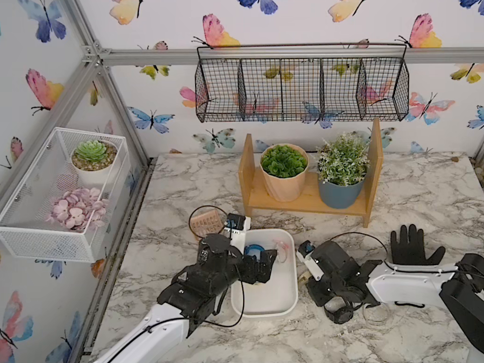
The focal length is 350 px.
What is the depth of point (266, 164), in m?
0.96
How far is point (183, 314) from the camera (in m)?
0.56
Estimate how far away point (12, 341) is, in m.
0.70
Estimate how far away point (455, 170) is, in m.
1.20
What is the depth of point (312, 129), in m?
1.20
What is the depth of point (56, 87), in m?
0.83
